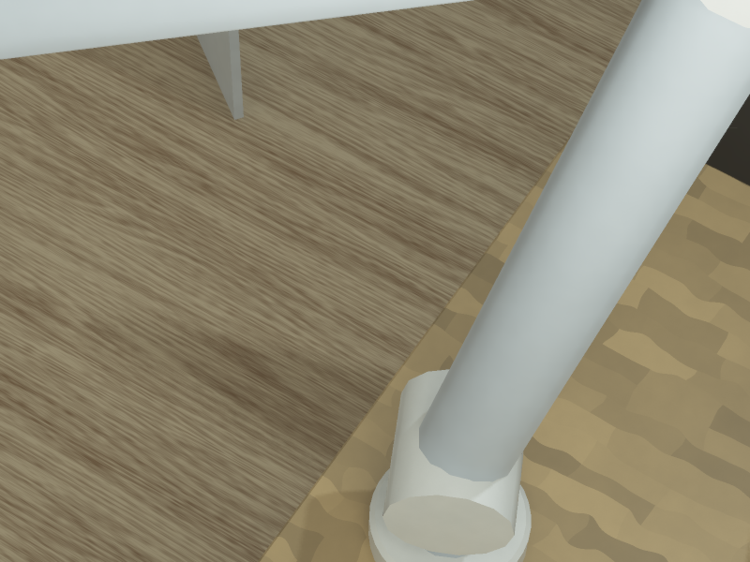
- d_depth(the spot at pixel (264, 262), the spot at pixel (529, 258)): 1.59 meters.
- camera range to the spot at pixel (395, 539): 1.45 meters.
- distance from camera to the spot at pixel (474, 23): 2.96 meters.
- far object the spot at pixel (517, 525) vs the spot at pixel (522, 238): The spot at pixel (517, 525).
- camera depth of the spot at pixel (358, 540): 1.49 meters.
